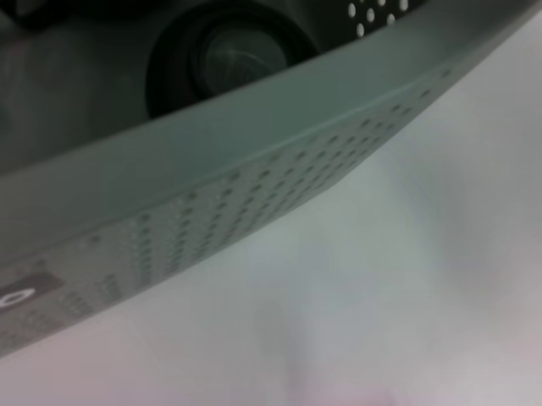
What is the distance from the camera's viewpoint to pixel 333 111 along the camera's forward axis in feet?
0.250

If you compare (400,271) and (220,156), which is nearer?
(220,156)

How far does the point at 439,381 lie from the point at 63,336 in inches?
6.21

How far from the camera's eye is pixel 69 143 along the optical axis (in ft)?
0.707

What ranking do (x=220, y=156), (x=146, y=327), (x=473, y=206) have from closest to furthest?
(x=220, y=156)
(x=146, y=327)
(x=473, y=206)

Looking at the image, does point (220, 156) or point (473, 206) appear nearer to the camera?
point (220, 156)

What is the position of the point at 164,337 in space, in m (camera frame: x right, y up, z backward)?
(-0.040, -0.053, -0.208)

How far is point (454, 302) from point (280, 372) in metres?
0.087

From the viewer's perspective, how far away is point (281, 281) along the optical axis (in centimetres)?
22.5

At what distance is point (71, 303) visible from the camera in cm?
14.7

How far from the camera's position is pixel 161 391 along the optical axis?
0.666 feet

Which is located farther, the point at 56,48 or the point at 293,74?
the point at 56,48

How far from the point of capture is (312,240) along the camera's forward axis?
232mm

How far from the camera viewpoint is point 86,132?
0.218 metres

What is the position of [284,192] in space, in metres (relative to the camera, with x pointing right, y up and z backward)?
(0.006, 0.004, -0.158)

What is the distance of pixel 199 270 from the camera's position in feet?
0.716

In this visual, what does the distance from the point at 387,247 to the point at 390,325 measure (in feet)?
0.115

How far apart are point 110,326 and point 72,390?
2.6 cm

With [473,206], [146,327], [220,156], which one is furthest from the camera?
[473,206]

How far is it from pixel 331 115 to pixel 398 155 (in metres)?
0.186

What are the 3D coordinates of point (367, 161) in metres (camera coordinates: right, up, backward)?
(0.049, 0.022, -0.249)

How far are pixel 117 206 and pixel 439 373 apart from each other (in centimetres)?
20.2

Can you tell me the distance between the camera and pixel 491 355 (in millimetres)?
235
